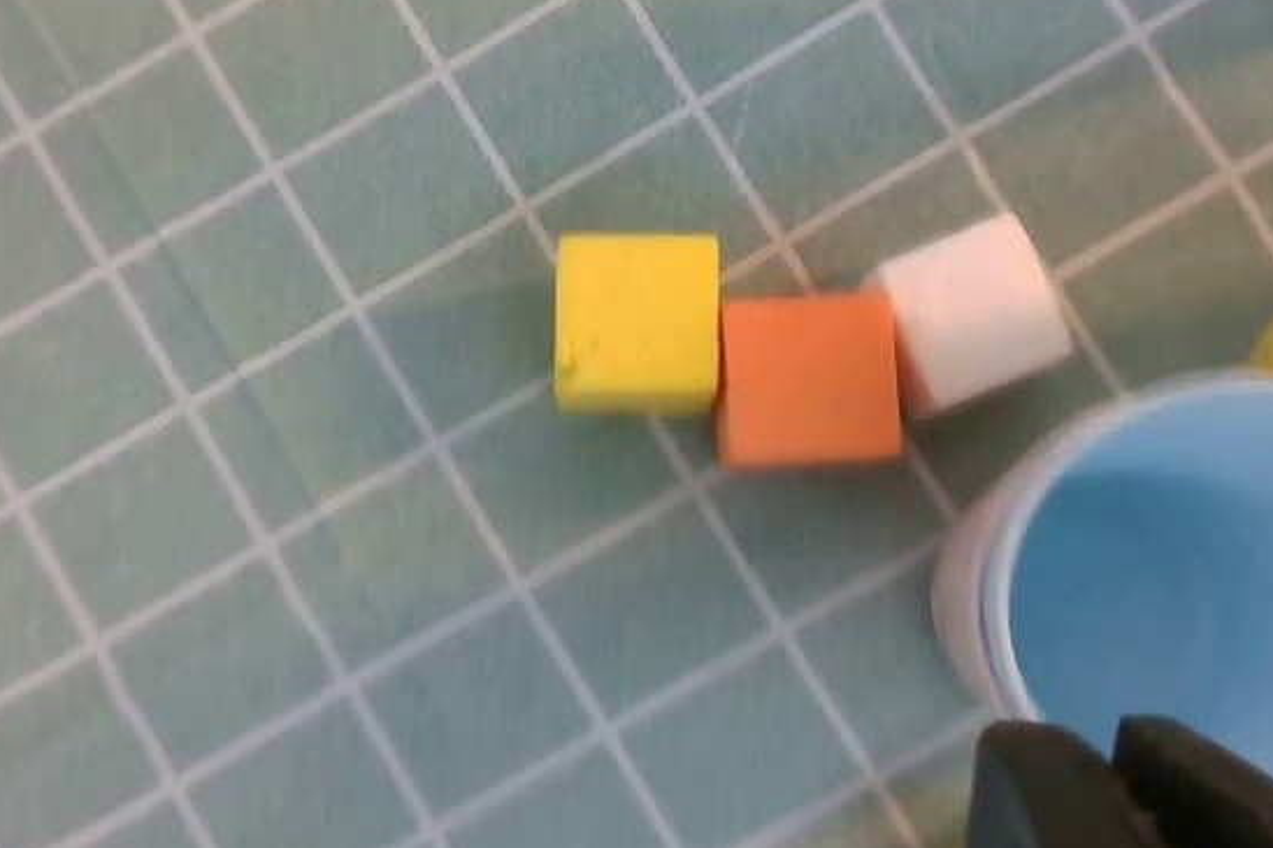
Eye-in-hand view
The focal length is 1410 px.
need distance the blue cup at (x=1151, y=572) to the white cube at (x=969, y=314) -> 70 mm
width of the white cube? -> 35 mm
